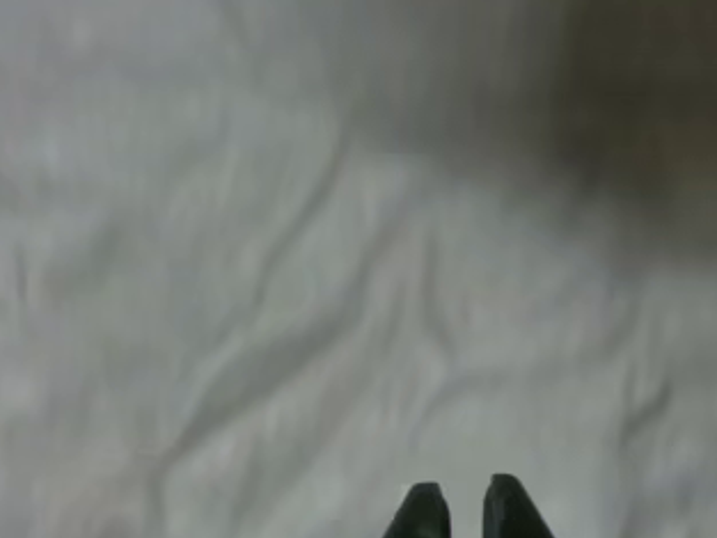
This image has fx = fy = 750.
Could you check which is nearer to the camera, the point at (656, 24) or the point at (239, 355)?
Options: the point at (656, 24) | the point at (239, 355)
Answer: the point at (656, 24)
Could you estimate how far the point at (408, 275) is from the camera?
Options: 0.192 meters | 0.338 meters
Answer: 0.192 meters
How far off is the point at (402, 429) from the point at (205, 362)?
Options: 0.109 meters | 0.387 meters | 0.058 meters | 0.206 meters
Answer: 0.058 meters
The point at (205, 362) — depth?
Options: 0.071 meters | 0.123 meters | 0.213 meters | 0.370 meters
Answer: 0.213 meters
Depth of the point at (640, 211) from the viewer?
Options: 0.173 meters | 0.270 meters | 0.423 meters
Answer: 0.173 meters
